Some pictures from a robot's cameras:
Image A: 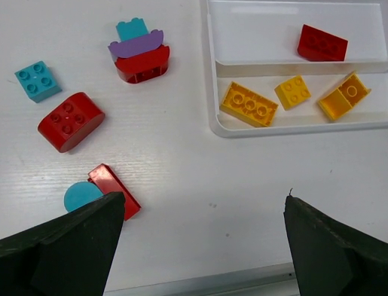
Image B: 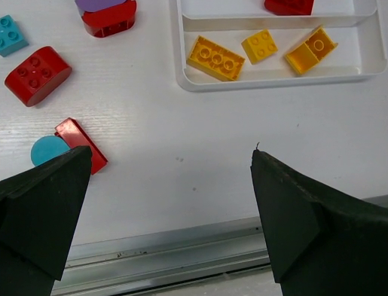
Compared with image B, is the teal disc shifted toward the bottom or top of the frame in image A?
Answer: Bottom.
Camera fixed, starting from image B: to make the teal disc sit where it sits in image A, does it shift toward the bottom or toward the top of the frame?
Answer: Toward the bottom.
